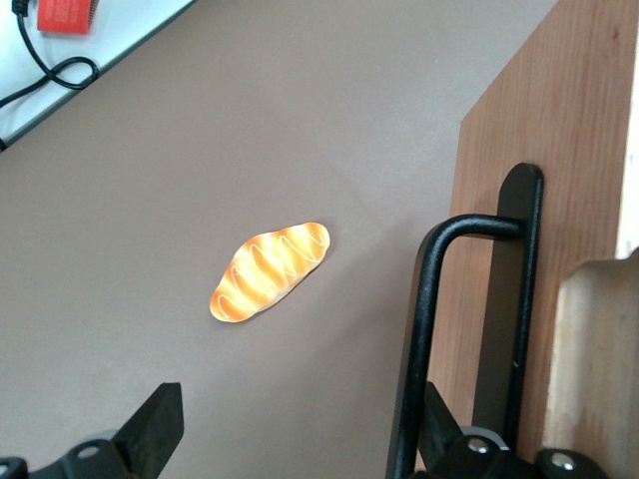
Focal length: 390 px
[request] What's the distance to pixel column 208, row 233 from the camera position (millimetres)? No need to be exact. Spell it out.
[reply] three hundred seventy-eight millimetres
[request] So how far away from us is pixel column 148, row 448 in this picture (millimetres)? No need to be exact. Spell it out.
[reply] one hundred seventeen millimetres
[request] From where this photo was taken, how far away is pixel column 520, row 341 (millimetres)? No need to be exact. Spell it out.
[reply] one hundred thirty millimetres
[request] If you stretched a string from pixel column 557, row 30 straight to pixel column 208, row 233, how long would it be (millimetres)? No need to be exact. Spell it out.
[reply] three hundred fifteen millimetres
